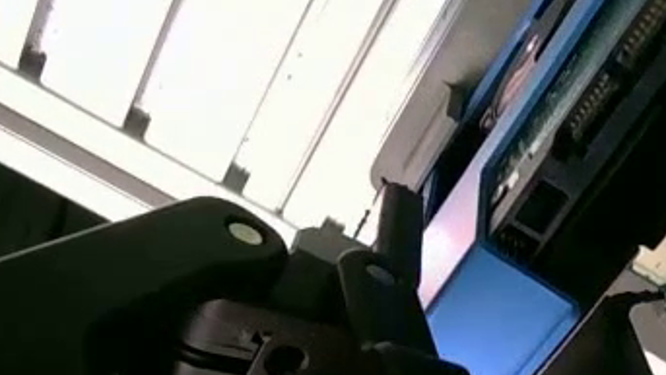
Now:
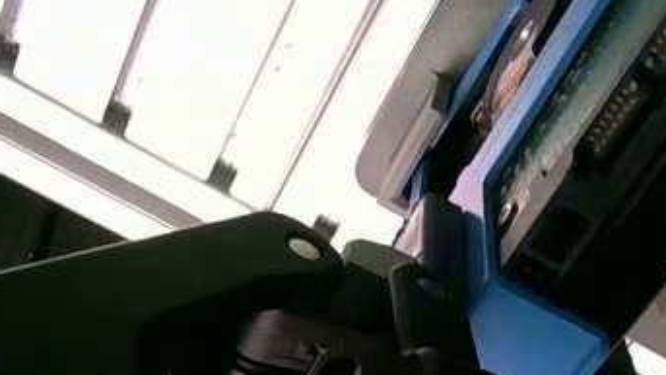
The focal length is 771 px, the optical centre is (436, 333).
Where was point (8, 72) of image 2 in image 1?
[35, 80]
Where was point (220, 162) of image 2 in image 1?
[234, 165]
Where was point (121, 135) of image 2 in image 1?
[141, 139]
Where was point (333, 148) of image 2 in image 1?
[343, 155]
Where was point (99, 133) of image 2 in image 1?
[120, 137]
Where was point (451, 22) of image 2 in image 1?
[461, 38]
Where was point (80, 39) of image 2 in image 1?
[104, 50]
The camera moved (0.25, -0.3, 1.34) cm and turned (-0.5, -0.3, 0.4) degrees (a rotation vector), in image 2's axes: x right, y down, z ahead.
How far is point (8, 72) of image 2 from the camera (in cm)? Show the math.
In image 1: (35, 80)
Lens distortion: small
Without the rotation = (35, 80) rotated by (0.5, 0.3, -0.4) degrees = (37, 76)
Parallax in x = 37 - 8 = 29 px
Pixels from centre = 37 - 436 = -399 px
Depth = (focal length * move right - pixels from centre * move ahead) / parallax = (771 * 0.25 - (-399) * 1.34) / 29 = (192.75 - (-534.66)) / 29 = 727.41 / 29 = 25.1 cm
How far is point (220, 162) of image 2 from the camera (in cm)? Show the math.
In image 1: (234, 165)
Lens distortion: small
Without the rotation = (234, 165) rotated by (0.5, 0.3, -0.4) degrees = (237, 160)
Parallax in x = 237 - 220 = 17 px
Pixels from centre = 237 - 436 = -199 px
Depth = (focal length * move right - pixels from centre * move ahead) / parallax = (771 * 0.25 - (-199) * 1.34) / 17 = (192.75 - (-266.66)) / 17 = 459.41 / 17 = 27.0 cm
